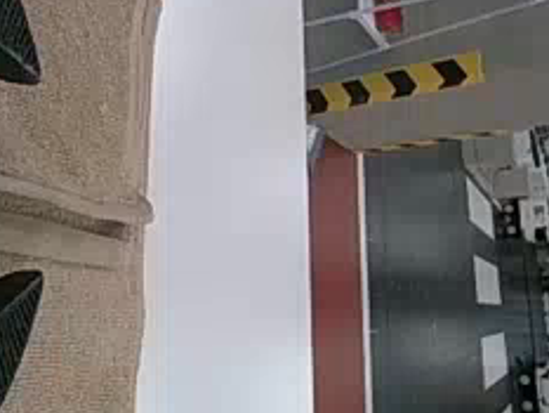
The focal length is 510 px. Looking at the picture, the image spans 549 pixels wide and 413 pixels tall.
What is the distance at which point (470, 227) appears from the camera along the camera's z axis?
6250 mm

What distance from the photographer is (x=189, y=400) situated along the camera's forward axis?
326mm

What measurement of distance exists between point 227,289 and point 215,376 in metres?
0.060

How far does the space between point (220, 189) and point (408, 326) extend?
355.3cm

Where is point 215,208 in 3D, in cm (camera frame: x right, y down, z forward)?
(-4.3, 0.1, 36.7)

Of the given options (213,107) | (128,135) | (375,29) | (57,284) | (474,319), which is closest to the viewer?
(57,284)

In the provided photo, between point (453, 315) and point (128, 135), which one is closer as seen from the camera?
point (128, 135)

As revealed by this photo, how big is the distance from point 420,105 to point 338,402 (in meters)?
1.454

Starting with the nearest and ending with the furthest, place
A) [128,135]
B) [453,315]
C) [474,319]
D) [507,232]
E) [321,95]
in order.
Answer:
[128,135] < [321,95] < [453,315] < [474,319] < [507,232]

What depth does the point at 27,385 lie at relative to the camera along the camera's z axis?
22.1cm

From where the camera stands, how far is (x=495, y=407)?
639.7cm

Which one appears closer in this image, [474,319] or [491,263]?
[474,319]

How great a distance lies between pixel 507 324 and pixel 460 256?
301.1 cm

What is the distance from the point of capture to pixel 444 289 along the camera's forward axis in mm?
4719

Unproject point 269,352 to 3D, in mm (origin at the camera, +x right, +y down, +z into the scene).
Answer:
(-5, 116, 415)

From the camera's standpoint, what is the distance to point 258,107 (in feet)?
1.413

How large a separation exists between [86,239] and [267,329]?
8.07 inches

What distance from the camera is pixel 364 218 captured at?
311.6 cm

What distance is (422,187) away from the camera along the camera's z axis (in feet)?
14.560

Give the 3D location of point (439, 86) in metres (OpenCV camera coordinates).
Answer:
(0.644, -0.477, 2.053)

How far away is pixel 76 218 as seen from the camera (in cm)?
25.0

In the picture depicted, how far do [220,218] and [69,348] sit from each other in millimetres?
155

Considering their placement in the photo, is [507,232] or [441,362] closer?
[441,362]
